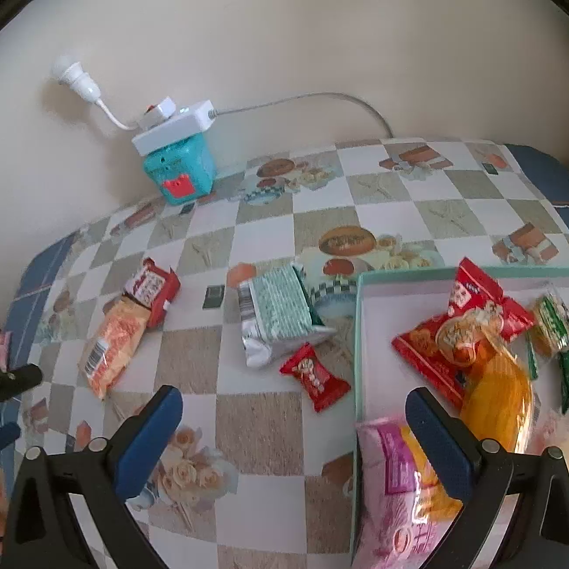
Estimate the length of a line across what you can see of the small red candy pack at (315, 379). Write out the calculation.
Actual size ≈ 4.4 cm
Edge pixels: (293, 354), (336, 402)
Size in the image = √((336 - 293)² + (402 - 354)²) = 64 px
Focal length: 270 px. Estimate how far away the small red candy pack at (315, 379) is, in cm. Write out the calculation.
Distance = focal length · actual size / size in the image = 270 · 4.4 / 64 = 18.6 cm
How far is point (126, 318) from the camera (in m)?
0.221
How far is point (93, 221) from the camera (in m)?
0.409
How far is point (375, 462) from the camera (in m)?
0.116
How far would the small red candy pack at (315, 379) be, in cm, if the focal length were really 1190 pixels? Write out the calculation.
Distance = focal length · actual size / size in the image = 1190 · 4.4 / 64 = 81.8 cm
